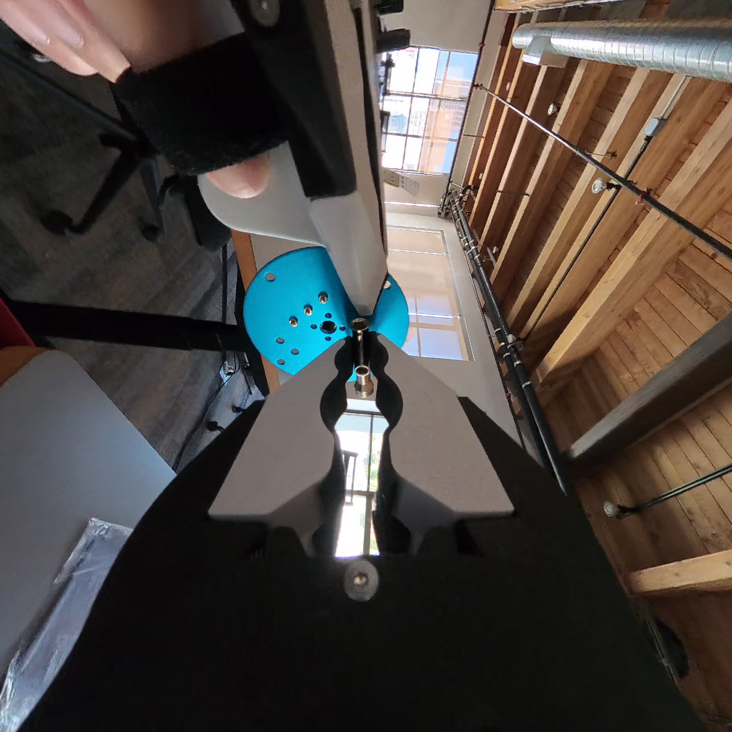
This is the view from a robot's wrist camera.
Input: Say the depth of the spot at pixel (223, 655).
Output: 4 cm.
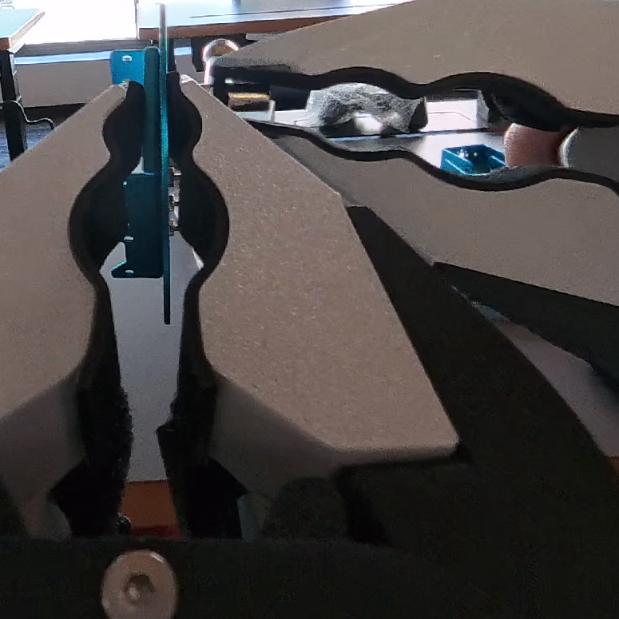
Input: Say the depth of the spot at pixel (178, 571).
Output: 6 cm.
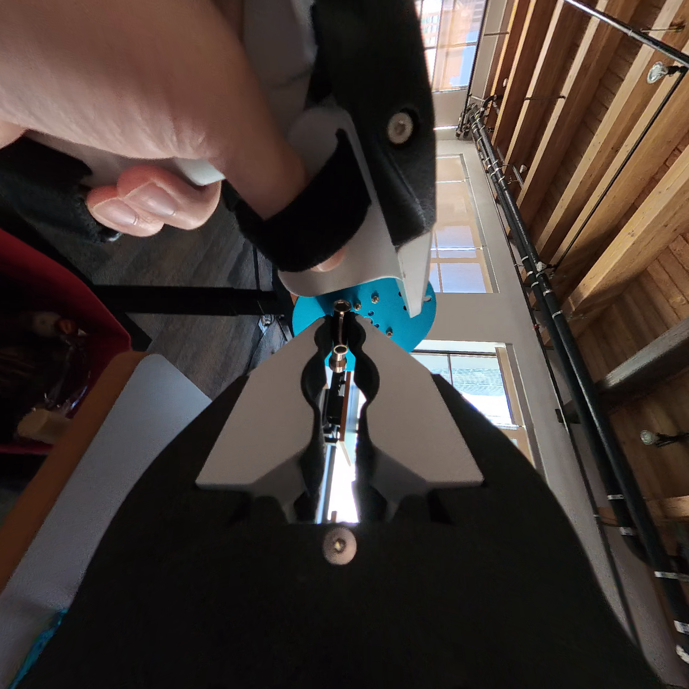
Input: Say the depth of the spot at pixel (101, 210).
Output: 8 cm.
